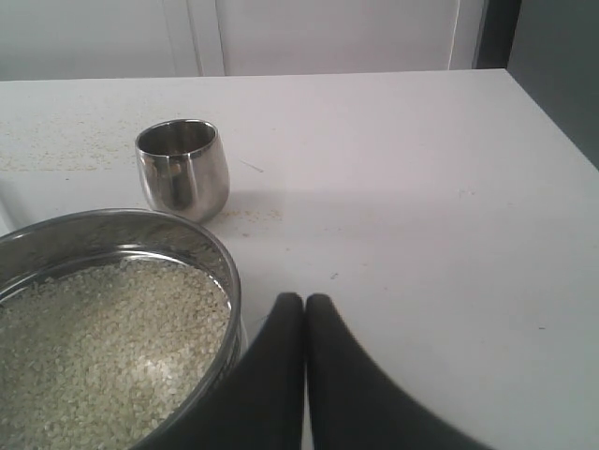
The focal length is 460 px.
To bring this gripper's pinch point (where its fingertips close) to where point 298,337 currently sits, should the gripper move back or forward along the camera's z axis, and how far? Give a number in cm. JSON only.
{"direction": "back", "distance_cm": 2.6}

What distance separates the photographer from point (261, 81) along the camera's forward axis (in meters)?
0.671

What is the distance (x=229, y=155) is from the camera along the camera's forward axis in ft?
1.649

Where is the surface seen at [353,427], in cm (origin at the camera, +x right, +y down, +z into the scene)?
(0.7, 3.0, 6.3)

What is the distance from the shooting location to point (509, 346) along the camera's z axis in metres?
0.294

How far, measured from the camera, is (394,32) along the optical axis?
914 millimetres

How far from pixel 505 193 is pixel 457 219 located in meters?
0.065

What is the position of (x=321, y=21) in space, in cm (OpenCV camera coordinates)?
(4.4, -36.0, 90.5)

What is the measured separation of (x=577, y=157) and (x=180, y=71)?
0.769 m

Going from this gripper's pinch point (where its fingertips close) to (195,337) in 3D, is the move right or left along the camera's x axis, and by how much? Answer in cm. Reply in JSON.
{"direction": "left", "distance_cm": 7.1}

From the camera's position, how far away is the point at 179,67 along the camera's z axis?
38.21 inches

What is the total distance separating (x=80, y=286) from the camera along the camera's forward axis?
0.336 metres

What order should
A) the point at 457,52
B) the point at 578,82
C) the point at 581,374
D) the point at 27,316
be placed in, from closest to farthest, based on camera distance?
the point at 581,374
the point at 27,316
the point at 578,82
the point at 457,52

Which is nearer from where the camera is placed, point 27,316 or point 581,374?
point 581,374

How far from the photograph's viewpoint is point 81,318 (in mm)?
323

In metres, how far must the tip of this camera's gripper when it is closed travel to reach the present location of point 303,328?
0.024

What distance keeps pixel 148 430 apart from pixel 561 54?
1.871ft

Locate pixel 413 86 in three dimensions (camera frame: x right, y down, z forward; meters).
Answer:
(0.156, -0.162, 0.629)

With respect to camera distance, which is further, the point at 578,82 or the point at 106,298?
the point at 578,82

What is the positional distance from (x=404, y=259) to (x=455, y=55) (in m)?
0.712

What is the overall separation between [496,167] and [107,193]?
0.385 m

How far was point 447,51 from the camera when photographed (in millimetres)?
934

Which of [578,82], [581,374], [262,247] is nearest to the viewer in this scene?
[581,374]

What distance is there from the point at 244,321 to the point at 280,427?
26.1cm

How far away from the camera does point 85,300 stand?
333 millimetres

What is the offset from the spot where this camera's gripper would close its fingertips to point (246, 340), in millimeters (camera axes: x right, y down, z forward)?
(-36, 55, 185)
